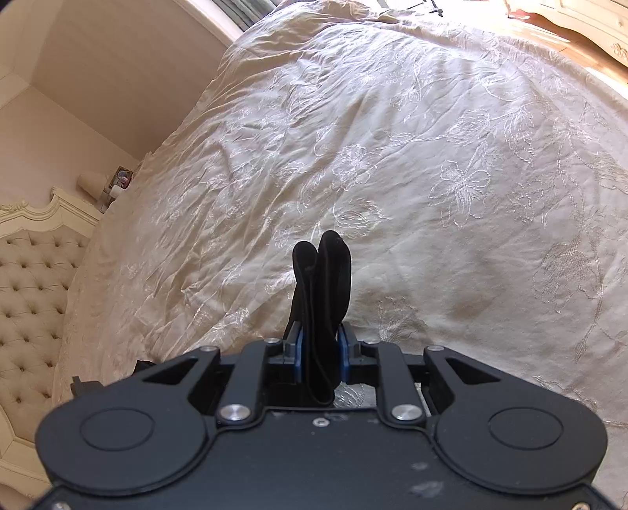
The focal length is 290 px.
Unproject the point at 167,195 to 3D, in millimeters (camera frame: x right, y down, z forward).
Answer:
(-535, -218, 891)

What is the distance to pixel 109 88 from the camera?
5.569 feet

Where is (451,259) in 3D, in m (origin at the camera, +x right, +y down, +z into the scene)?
(0.115, 0.001, 0.244)

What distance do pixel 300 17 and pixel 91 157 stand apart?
2.229 metres

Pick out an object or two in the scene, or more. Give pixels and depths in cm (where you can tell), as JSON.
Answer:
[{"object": "embroidered cream bedspread", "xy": [431, 164], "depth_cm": 30.3}, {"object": "tufted headboard", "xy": [30, 282]}, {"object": "pants", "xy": [324, 282]}]

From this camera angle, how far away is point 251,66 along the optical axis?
891 millimetres

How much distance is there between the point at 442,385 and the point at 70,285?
184.5cm

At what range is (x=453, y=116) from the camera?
12.01 inches

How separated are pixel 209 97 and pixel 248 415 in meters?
1.442

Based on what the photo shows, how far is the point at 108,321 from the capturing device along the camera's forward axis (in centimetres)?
80.0

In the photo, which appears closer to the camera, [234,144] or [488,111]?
[488,111]

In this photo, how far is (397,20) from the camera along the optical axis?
610 mm

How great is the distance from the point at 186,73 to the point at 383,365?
8.189 ft

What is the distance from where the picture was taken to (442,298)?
23.7 centimetres

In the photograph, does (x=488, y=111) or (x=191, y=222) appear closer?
(x=488, y=111)

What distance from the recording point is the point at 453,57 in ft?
1.178

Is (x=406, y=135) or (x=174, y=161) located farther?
(x=174, y=161)

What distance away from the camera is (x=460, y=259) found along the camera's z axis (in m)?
0.238
